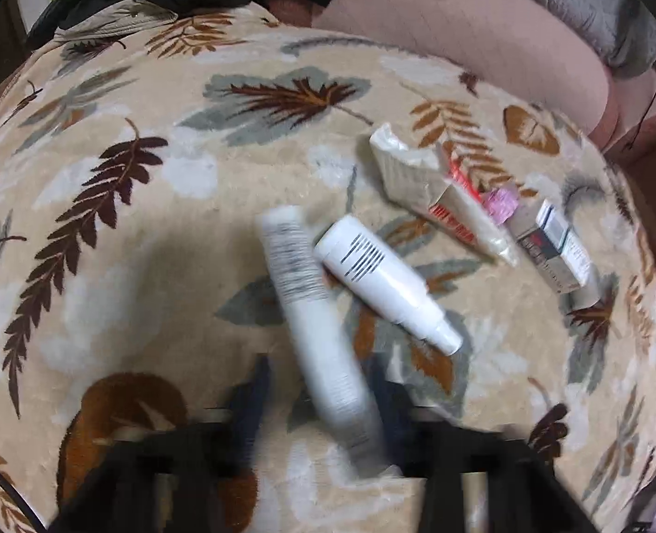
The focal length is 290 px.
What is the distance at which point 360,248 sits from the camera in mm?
142

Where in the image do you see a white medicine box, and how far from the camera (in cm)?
(317, 321), 12.0 cm

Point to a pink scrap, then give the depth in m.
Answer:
(500, 205), 0.182 m

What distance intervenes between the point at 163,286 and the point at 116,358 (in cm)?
4.9

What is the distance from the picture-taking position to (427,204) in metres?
0.17

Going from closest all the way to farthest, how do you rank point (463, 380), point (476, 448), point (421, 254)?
1. point (476, 448)
2. point (463, 380)
3. point (421, 254)

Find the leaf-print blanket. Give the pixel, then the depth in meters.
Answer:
(135, 266), 0.138 meters

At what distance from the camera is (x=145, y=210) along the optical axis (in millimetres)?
152

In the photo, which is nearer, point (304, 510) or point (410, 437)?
point (410, 437)

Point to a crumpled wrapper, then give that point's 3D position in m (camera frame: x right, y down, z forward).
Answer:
(433, 195), at (0.063, -0.043, 0.158)

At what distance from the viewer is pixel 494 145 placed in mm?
250

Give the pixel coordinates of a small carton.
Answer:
(554, 247)

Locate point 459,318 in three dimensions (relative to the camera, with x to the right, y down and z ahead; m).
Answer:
(0.085, 0.032, 0.168)

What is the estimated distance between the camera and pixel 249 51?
24.9 centimetres

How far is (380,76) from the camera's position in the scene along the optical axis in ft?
0.85

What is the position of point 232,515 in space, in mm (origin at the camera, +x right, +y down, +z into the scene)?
(-47, 123, 95)

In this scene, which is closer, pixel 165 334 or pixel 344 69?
pixel 165 334

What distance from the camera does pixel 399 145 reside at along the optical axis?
17.4 cm

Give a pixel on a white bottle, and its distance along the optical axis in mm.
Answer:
[382, 280], 144 mm

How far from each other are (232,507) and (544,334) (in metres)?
0.24

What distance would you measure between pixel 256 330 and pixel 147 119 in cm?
20.2

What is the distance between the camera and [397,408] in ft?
0.27

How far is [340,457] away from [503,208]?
7.78 inches
